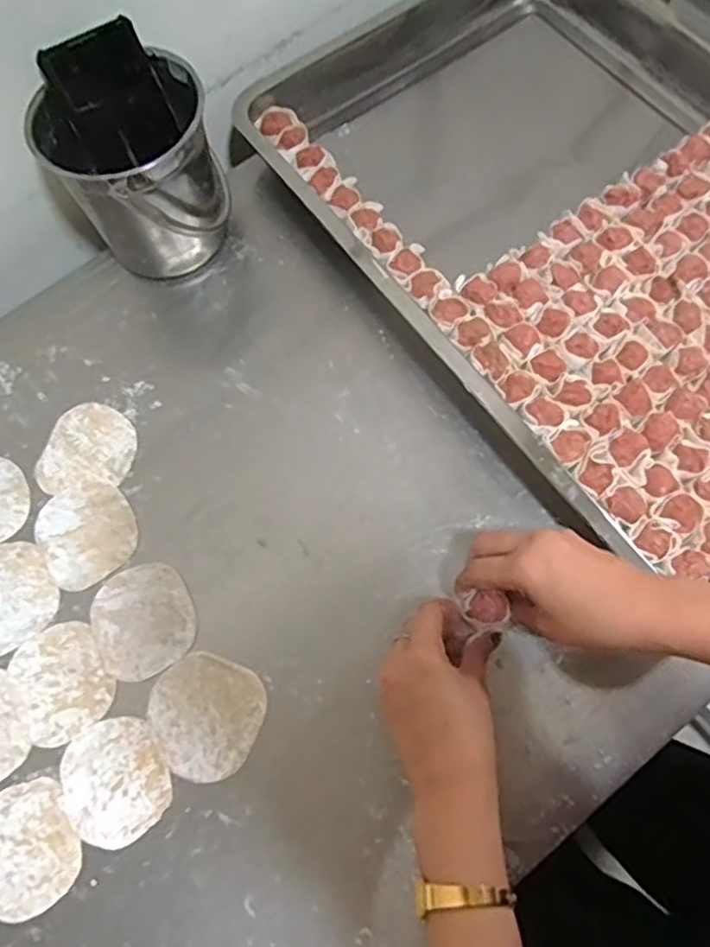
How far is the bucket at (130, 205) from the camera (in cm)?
57.7
